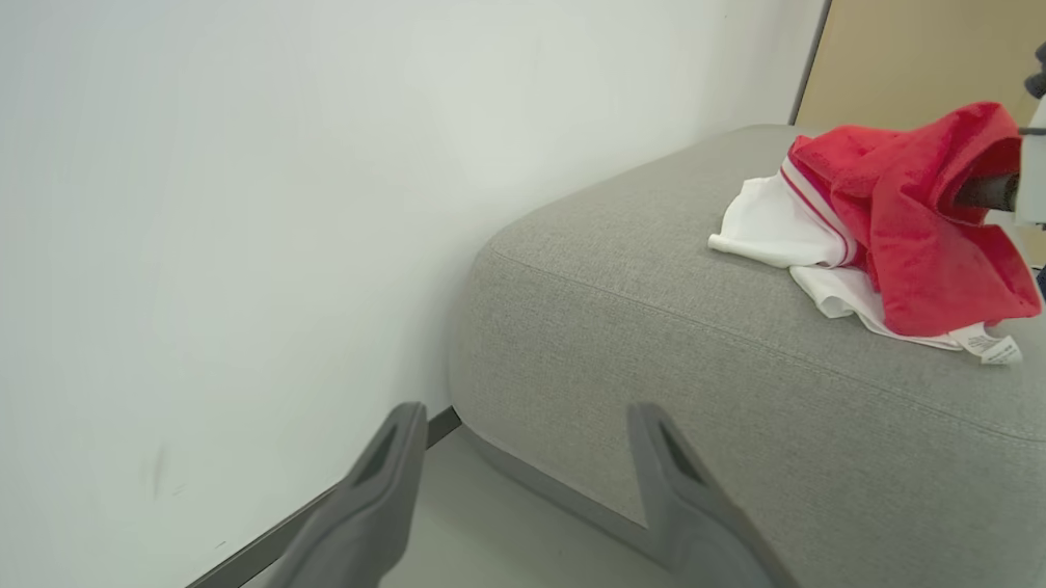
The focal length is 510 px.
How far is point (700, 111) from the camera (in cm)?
102.4
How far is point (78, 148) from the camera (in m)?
0.295
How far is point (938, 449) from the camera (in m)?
0.331
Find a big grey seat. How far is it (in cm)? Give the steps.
Position in the image: (703, 379)
Endpoints: (531, 213), (1037, 583)
Span in pixels = √((1037 - 531)² + (583 - 213)²) = 627 px
True span ≈ 51.0 cm
Distance from the camera = focal length · true span / span in pixels = 510 · 51.0 / 627 = 41.5 cm
